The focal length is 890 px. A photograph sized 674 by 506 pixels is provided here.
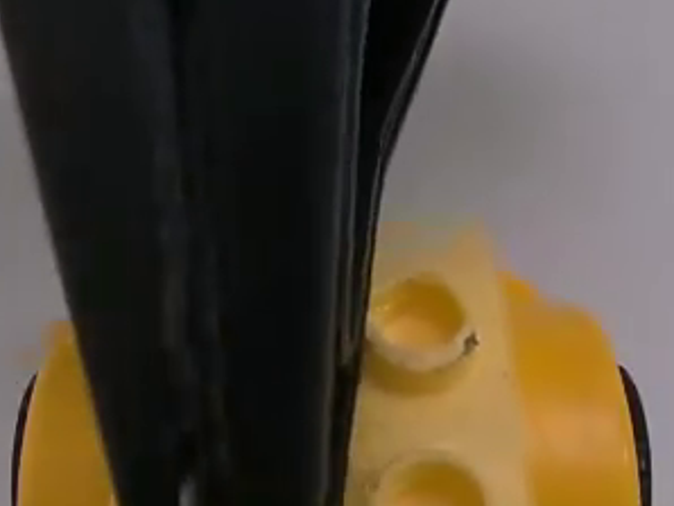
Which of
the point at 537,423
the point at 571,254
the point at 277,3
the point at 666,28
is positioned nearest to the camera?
the point at 277,3

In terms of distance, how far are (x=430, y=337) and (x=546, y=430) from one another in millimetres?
12

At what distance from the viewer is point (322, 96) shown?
0.157ft

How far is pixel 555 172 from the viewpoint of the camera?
0.141m

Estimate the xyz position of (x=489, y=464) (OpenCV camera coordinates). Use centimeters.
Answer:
(1.1, 1.6, 6.6)

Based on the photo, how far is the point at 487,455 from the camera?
6.6 cm

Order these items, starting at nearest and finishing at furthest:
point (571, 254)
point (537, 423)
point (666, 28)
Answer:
1. point (537, 423)
2. point (571, 254)
3. point (666, 28)

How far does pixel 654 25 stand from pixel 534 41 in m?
0.023

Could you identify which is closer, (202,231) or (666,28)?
(202,231)

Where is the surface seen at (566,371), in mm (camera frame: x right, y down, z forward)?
(19, 10, 75)

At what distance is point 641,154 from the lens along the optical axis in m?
0.143

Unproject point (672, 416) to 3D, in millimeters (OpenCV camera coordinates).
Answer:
(43, 21, 114)

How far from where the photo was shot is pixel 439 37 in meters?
0.162

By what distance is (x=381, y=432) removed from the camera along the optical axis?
6.8cm

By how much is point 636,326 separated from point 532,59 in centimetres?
5.7

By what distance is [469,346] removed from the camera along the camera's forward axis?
2.79 inches

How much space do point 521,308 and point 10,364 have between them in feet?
0.238

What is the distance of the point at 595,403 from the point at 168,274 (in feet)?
0.132

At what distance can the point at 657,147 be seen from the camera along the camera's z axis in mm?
144

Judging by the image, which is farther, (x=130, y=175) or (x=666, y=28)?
(x=666, y=28)

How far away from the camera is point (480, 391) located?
0.070 meters

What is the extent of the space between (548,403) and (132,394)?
3.5 centimetres

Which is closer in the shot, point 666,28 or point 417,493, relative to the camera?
point 417,493
